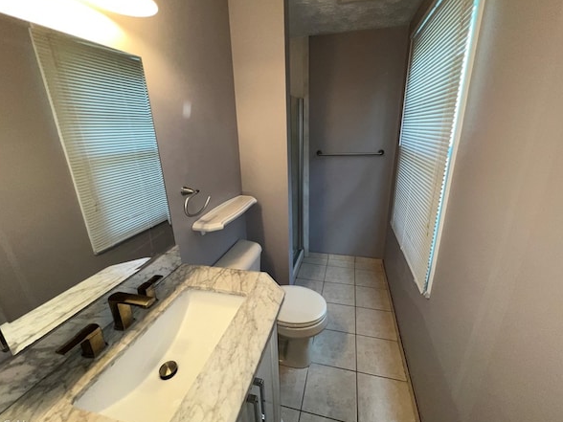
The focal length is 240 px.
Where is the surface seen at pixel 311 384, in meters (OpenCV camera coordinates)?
(0.19, 1.07, 1.51)

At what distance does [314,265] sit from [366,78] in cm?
196

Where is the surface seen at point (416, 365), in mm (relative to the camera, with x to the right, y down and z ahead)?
(767, 865, 1346)

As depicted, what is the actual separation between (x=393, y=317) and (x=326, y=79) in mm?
2203

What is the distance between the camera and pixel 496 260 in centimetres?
67

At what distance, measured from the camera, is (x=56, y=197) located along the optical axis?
684mm

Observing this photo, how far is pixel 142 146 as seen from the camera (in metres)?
0.94

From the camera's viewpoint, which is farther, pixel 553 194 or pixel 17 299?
pixel 17 299

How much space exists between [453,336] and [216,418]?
2.85 feet

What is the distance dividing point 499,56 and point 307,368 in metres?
1.82

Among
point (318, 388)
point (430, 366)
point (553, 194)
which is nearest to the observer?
point (553, 194)

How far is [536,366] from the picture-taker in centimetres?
52

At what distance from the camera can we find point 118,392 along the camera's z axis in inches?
28.5

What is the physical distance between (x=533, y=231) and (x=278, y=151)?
137 cm

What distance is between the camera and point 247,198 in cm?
172

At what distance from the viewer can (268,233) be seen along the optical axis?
6.27 ft

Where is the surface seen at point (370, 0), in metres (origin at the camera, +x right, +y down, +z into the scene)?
(0.60, -1.43, 1.57)

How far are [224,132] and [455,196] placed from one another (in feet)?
4.26

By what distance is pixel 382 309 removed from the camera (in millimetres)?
2063

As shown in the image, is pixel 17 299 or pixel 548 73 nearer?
pixel 548 73

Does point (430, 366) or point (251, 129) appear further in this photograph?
point (251, 129)

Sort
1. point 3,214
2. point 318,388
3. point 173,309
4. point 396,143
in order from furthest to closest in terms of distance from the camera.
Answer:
point 396,143 → point 318,388 → point 173,309 → point 3,214

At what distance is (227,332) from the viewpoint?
2.60 ft
